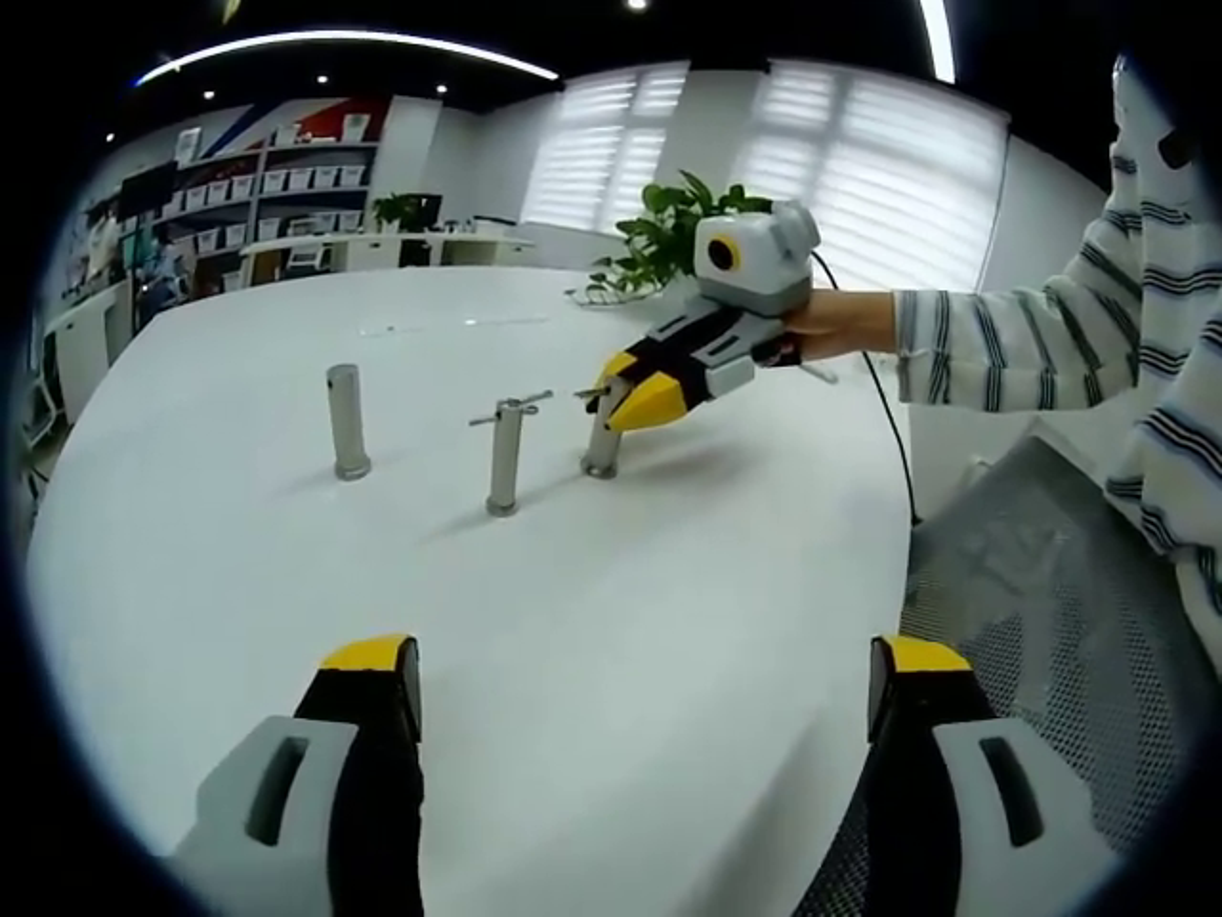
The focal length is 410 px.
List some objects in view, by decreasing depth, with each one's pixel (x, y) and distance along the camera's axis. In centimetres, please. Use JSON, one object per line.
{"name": "white window blind", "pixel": [604, 142], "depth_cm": 279.9}
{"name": "green potted plant", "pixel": [659, 243], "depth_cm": 77.5}
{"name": "silver metal cylinder", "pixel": [598, 461], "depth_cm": 26.4}
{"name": "small metal rod", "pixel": [501, 501], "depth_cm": 21.0}
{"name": "silver metal cylinder", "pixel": [352, 463], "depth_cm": 19.5}

